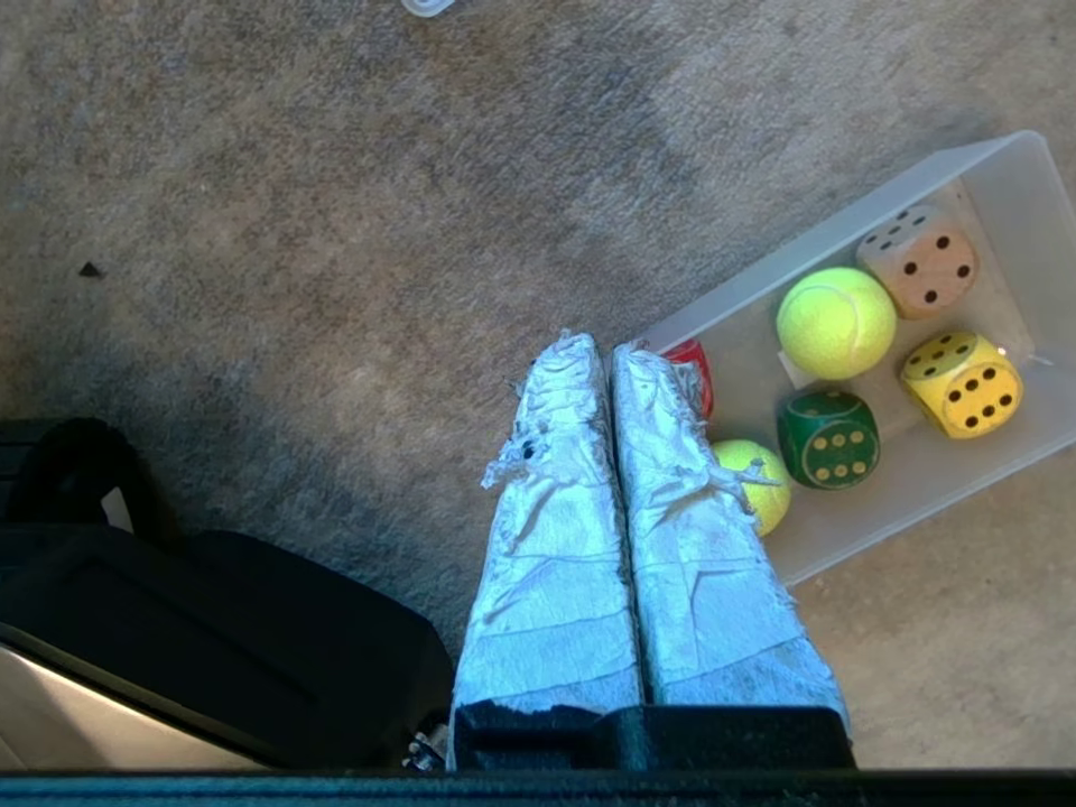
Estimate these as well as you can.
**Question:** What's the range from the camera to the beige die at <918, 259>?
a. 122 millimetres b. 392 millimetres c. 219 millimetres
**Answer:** b.

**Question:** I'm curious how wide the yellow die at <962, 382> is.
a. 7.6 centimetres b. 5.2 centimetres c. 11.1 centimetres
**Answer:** b.

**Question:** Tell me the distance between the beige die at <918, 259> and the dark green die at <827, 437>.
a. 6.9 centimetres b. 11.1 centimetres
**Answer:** b.

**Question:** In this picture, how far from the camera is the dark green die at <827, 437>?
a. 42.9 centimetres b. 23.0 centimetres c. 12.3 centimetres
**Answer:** a.

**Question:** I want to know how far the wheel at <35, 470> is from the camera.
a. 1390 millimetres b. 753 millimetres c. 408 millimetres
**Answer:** c.

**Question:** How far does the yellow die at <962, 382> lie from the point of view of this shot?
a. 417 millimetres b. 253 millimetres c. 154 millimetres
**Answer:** a.

